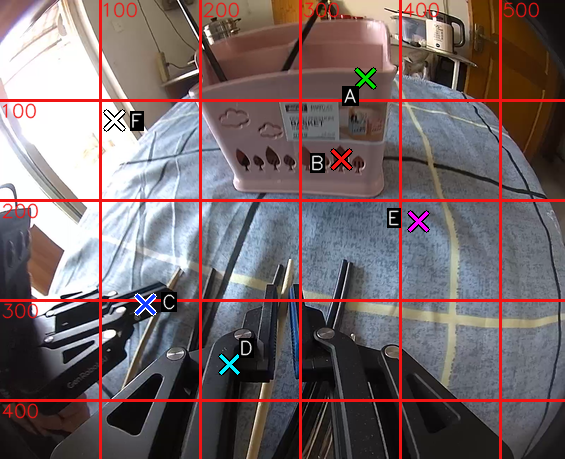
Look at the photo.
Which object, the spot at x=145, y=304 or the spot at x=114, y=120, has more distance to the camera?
The spot at x=114, y=120.
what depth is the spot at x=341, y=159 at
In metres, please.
0.156 m.
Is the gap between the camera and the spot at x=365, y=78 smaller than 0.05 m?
No.
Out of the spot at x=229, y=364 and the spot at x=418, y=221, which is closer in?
The spot at x=229, y=364.
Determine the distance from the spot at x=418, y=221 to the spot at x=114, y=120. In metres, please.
1.681 m.
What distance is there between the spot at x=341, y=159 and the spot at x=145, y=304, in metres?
0.182 m.
